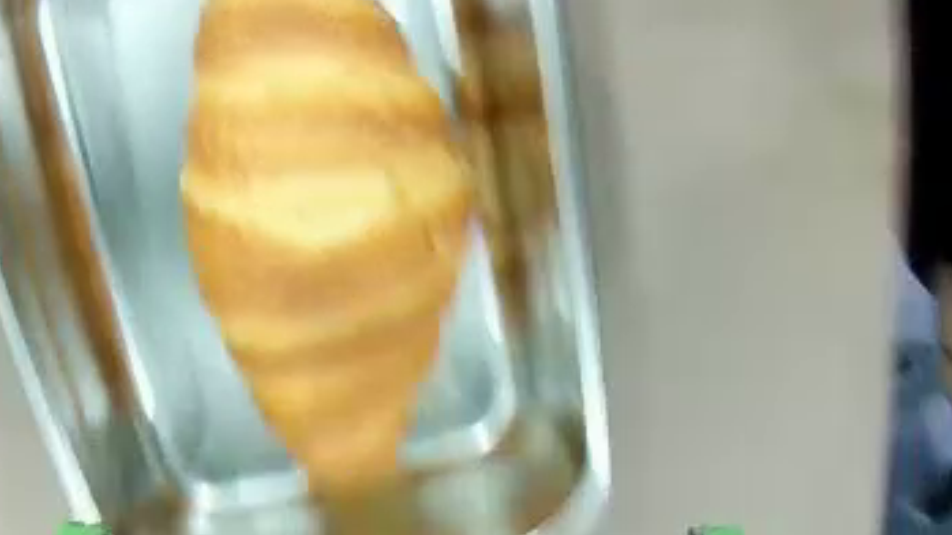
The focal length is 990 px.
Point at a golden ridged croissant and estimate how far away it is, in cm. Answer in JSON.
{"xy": [325, 176], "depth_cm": 20.7}
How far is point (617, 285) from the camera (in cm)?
28.2
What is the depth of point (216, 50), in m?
0.209
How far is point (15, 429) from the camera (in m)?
0.271
